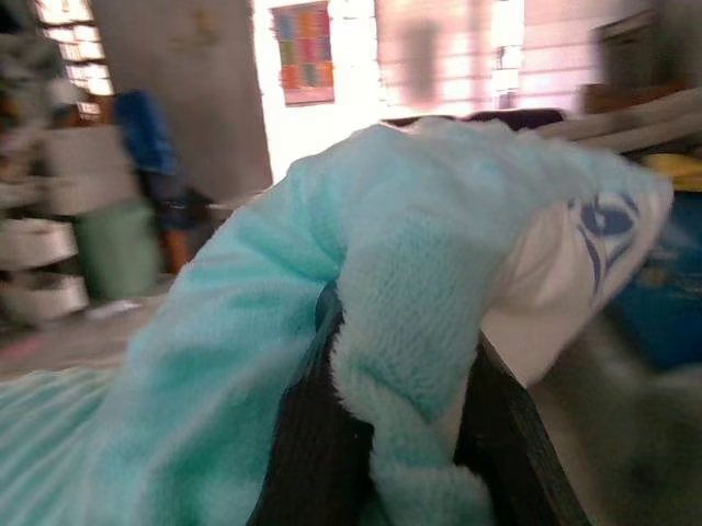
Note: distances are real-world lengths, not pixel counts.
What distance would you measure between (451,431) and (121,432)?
6.5cm

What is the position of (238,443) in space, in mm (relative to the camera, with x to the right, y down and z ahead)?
(-19, 33, 77)

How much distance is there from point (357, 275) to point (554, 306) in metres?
0.099

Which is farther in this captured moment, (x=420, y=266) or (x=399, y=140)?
(x=399, y=140)

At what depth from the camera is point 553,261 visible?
0.441 feet

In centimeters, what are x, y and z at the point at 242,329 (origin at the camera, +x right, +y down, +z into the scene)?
(-2.3, 1.5, 9.5)

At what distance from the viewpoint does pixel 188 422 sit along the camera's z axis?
0.080m

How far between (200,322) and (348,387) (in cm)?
5.3

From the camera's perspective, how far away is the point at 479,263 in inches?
2.64

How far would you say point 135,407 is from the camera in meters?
0.087

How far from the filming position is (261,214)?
0.127 meters

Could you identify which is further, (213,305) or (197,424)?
(213,305)

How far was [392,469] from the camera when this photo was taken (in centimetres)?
5.7

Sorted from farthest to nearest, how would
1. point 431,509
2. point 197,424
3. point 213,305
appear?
point 213,305, point 197,424, point 431,509

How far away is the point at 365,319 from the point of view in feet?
0.199

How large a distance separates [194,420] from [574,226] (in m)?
0.123

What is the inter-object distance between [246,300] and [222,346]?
1.3 cm

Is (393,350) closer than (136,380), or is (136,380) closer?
(393,350)

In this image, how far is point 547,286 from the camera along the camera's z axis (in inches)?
5.27

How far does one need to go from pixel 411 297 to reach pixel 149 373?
6.5 centimetres

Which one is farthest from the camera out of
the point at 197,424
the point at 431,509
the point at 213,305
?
the point at 213,305

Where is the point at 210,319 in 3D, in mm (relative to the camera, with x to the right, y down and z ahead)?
(-31, 14, 98)

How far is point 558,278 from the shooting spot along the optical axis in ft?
0.442
